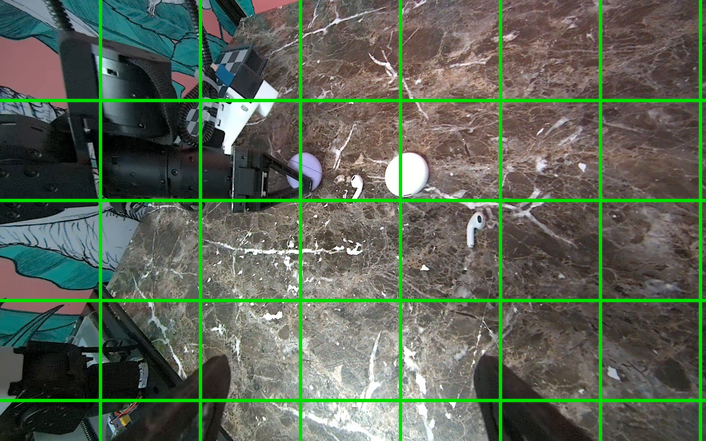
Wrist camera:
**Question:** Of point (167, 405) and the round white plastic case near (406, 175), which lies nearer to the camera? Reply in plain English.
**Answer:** When point (167, 405) and the round white plastic case near (406, 175) are compared by distance to the camera, the closer is point (167, 405).

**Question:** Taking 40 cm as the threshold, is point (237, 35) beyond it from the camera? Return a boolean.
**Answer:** True

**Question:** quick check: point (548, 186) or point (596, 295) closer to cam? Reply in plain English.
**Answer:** Of point (548, 186) and point (596, 295), the shallower in depth is point (596, 295).

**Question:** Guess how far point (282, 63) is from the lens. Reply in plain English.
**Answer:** From the lens, point (282, 63) is about 50.3 cm away.

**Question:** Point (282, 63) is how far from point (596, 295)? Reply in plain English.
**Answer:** As the crow flies, point (596, 295) to point (282, 63) is 58.1 cm.

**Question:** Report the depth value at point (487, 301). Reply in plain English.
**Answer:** Point (487, 301) lies at roughly 22.5 cm from the camera.

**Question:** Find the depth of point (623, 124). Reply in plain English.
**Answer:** Point (623, 124) is at a depth of 22.0 cm.

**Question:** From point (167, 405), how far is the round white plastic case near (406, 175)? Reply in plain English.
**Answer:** The round white plastic case near (406, 175) lies at a distance from point (167, 405) of about 26.1 cm.

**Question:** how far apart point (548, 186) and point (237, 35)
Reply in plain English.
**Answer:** The direct distance between point (548, 186) and point (237, 35) works out to 76.5 cm.

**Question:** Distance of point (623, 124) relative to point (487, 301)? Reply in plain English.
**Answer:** The distance from point (487, 301) to point (623, 124) is 19.0 cm.

